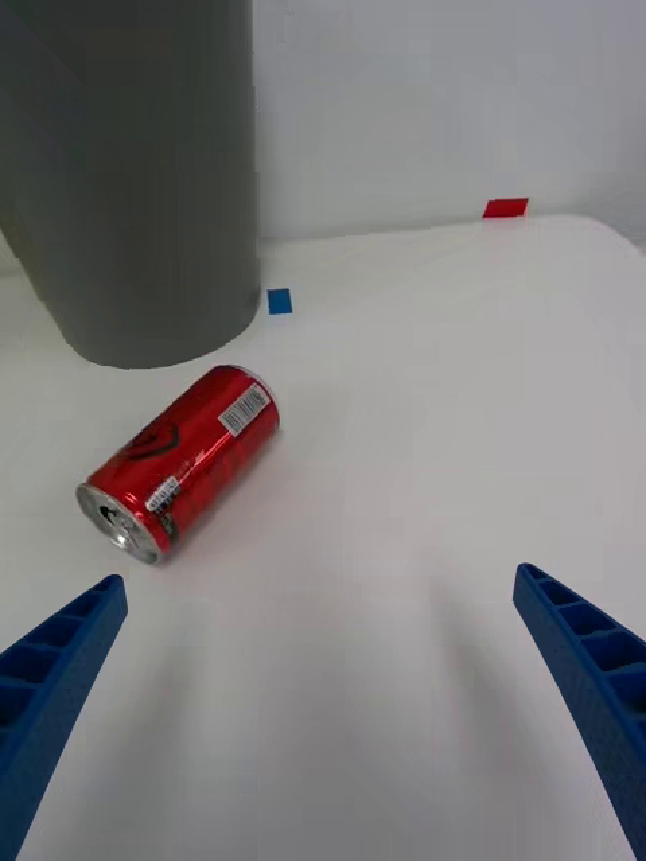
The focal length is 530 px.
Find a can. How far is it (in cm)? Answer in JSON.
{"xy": [182, 462], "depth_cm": 24.8}
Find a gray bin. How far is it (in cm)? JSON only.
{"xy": [136, 190], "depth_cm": 27.8}
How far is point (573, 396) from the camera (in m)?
0.340
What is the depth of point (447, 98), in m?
0.438
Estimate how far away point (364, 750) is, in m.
0.203
